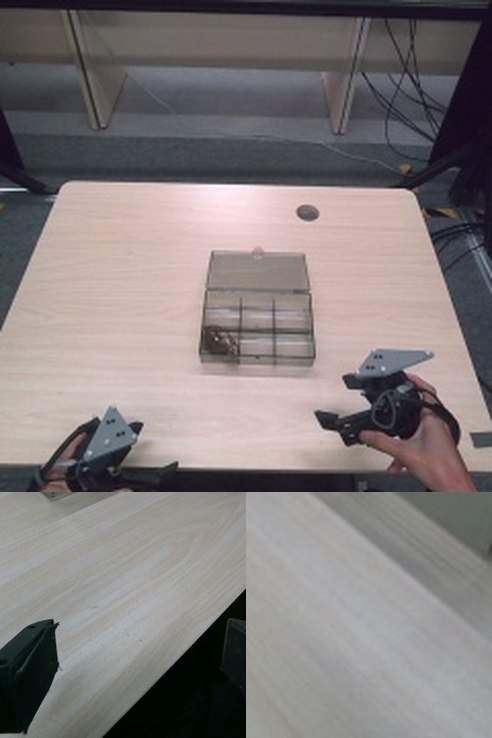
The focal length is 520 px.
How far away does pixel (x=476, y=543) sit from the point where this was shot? 0.174 m
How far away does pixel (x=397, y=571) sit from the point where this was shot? 0.186 m
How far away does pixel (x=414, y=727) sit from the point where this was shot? 0.161 m
